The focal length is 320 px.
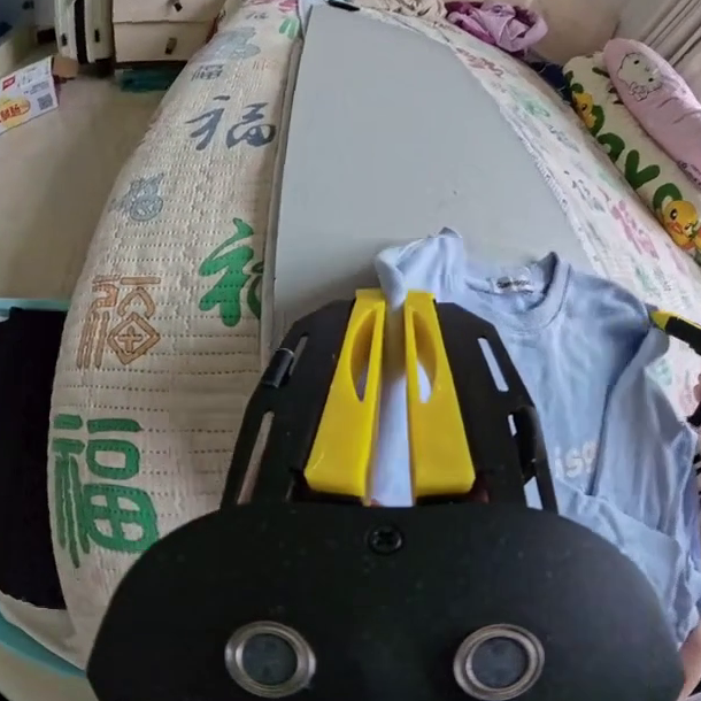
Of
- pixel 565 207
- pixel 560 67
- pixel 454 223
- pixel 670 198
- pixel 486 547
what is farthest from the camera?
pixel 560 67

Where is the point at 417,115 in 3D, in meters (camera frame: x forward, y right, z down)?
(0.396, 0.096, -0.356)

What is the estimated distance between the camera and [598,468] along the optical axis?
0.258 metres

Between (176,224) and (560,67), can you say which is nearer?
(176,224)

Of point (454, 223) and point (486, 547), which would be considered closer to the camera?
point (486, 547)

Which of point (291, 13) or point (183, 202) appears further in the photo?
point (291, 13)

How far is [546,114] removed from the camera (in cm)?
67.8

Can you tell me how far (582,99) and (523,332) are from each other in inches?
53.58

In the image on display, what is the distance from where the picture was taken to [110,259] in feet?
0.741

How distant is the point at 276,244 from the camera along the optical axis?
0.831 feet

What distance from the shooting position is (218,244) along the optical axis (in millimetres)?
248

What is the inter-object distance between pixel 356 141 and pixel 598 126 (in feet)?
3.961

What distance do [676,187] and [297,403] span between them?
4.300ft

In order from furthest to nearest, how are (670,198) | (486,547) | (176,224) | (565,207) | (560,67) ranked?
(560,67) → (670,198) → (565,207) → (176,224) → (486,547)

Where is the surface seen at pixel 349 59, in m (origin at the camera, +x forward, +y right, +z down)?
(0.419, -0.020, -0.511)

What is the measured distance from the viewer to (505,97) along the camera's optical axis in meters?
0.612

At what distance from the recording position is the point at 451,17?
33.09 inches

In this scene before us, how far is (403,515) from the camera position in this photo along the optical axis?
0.056m

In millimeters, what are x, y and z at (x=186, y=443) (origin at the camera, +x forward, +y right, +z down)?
(192, -104, 62)

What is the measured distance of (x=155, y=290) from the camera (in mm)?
223

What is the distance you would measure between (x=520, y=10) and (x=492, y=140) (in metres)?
1.383

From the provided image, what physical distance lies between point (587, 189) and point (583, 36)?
1.626 m
